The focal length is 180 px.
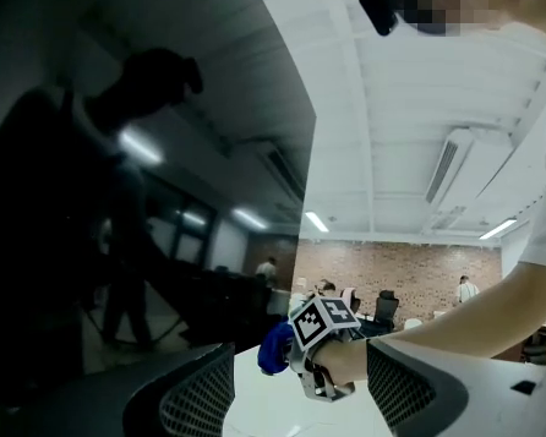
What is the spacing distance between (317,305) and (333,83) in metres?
2.02

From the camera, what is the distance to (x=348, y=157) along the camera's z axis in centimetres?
251.2

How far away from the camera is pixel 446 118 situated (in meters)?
1.38

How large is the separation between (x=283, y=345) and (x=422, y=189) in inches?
138.63

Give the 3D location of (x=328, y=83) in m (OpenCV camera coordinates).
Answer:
(0.482, -1.333, 1.595)

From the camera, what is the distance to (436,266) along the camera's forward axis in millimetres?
3715

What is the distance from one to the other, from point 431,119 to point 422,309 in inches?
181.55

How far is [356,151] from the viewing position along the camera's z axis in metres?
2.36

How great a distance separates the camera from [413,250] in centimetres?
415.4

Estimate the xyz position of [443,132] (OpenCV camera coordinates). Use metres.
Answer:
(1.893, -1.101, 1.549)

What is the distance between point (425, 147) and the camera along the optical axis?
6.080 feet

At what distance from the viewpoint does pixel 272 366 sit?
28.9cm

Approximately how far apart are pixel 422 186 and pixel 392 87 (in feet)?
6.46

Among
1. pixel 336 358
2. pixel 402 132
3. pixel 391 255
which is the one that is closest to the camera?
pixel 336 358

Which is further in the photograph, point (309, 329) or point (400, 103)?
point (400, 103)

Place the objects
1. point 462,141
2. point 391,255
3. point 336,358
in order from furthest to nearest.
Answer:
point 391,255 > point 462,141 > point 336,358

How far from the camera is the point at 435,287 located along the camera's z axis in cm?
354.6

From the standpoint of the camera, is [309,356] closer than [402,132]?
Yes

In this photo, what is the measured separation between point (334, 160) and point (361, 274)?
340.2cm

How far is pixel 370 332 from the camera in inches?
121.94

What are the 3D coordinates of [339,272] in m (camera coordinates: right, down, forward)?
(1.864, 1.502, 4.812)

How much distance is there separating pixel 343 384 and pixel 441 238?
5.57 metres

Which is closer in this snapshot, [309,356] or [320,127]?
[309,356]
